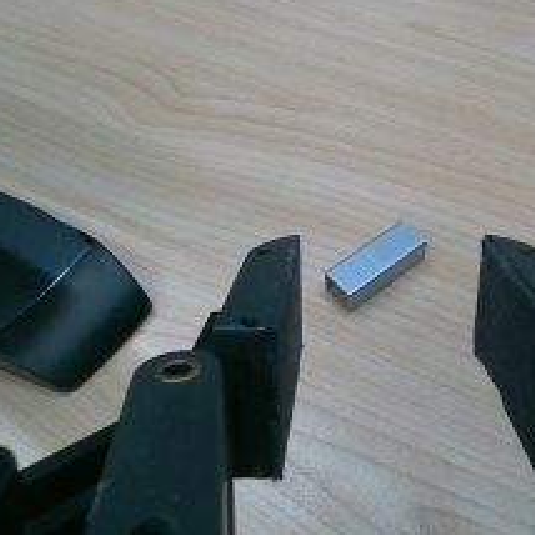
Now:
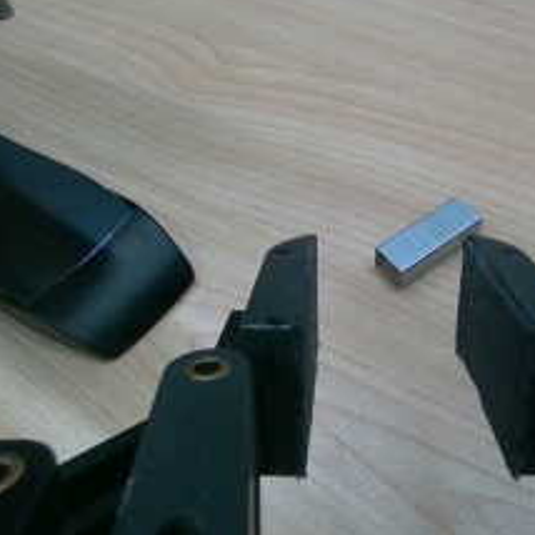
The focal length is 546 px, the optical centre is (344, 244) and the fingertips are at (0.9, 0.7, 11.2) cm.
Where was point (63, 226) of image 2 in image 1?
[21, 261]
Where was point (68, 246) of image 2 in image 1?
[26, 281]
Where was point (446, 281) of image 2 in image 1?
[395, 303]
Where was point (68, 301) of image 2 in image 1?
[26, 336]
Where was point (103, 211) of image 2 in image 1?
[61, 245]
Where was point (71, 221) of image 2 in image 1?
[29, 256]
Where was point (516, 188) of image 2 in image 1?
[460, 210]
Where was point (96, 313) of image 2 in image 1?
[54, 347]
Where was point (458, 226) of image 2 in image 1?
[404, 249]
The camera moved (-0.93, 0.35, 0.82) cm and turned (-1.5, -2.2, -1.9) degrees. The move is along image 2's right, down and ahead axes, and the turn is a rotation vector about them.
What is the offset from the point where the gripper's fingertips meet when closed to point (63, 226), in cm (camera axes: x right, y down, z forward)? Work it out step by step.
In image 1: (21, 261)
Lens distortion: small, but the parallax is too slight for a reliable depth
Depth by eye: about 17.1 cm
Right of the camera = (x - centre x) * depth / focal length = (63 - 344) * 17.1 / 546 = -8.8 cm
Down from the camera = (y - centre y) * depth / focal length = (226 - 244) * 17.1 / 546 = -0.6 cm
Offset = (right, down, depth) - fingertips = (-8.8, -0.6, 17.1) - (0.9, 0.7, 11.2) = (-9.7, -1.3, 5.9) cm
Between the fingers? no
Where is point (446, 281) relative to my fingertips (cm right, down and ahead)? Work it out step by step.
In image 1: (395, 303)
Lens distortion: small
Without the rotation = (395, 303) rotated by (1.5, 2.2, 1.9) degrees = (414, 291)
Shift in x = 414 - 446 = -32 px
Pixels from centre = 414 - 344 = 70 px
Depth = (focal length * move right - pixels from centre * move ahead) / shift = (546 * (-0.93) - 70 * 0.82) / (-32) = (-507.78 - 57.4) / (-32) = -565.18 / (-32) = 17.7 cm
Right of the camera = (x - centre x) * depth / focal length = (446 - 344) * 17.7 / 546 = 3.3 cm
Down from the camera = (y - centre y) * depth / focal length = (281 - 244) * 17.7 / 546 = 1.2 cm
Offset = (right, down, depth) - fingertips = (3.3, 1.2, 17.7) - (0.9, 0.7, 11.2) = (2.4, 0.5, 6.5) cm
Between the fingers? no
